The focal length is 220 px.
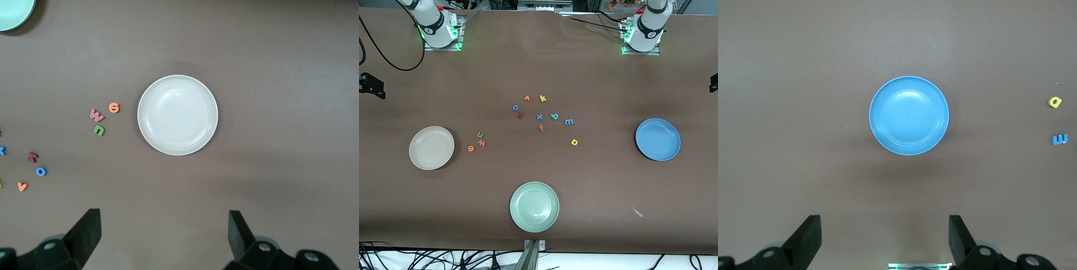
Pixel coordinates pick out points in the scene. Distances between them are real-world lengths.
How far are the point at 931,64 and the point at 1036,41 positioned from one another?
0.820 feet

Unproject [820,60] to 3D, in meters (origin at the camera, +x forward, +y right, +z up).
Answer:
(0.538, -0.197, 0.191)

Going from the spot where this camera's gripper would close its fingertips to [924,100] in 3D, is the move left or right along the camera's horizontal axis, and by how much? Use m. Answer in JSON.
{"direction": "right", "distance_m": 0.073}

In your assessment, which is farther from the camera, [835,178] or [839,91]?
[835,178]

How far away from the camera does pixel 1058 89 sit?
531 millimetres

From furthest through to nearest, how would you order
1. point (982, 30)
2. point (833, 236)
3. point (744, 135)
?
point (833, 236), point (744, 135), point (982, 30)

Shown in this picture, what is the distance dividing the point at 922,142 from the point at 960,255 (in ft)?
1.457

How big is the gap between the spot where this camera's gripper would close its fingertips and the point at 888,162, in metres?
0.429

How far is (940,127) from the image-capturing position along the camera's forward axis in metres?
0.550

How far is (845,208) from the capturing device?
2.050 ft

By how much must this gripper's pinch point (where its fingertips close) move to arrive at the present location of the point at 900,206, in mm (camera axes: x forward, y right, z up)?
(454, 14, -133)

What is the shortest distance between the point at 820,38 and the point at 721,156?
0.435m

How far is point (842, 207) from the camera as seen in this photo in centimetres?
62.5

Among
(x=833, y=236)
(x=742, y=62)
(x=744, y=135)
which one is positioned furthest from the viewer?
(x=833, y=236)

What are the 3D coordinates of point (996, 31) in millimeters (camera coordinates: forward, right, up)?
(506, 227, 247)

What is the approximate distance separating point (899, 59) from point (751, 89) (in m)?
0.392

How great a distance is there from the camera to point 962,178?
59.7cm

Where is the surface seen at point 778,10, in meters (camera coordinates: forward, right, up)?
(0.514, -0.287, 0.304)

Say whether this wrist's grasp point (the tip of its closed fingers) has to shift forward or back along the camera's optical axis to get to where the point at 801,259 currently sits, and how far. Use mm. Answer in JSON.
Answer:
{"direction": "back", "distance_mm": 44}

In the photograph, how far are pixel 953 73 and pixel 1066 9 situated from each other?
0.282m

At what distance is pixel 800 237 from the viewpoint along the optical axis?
0.395 feet

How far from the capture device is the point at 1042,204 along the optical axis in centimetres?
60.8

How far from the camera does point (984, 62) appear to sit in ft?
1.720

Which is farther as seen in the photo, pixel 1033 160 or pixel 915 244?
pixel 915 244

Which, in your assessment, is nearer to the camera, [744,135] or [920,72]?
[920,72]

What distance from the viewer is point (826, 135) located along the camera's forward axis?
0.582 meters

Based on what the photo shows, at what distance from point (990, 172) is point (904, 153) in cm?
24.2
